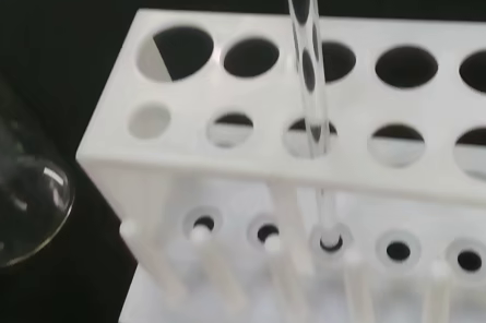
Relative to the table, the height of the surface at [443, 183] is 9.0 cm.
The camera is 27.4 cm above the table.
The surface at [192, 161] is 8.8 cm above the table.
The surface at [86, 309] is 0.0 cm above the table.
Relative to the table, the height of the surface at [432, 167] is 8.9 cm.
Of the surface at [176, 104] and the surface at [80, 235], the surface at [80, 235] is lower.
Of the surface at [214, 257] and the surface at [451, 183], the surface at [451, 183] is higher.
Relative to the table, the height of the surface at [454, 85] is 8.9 cm.
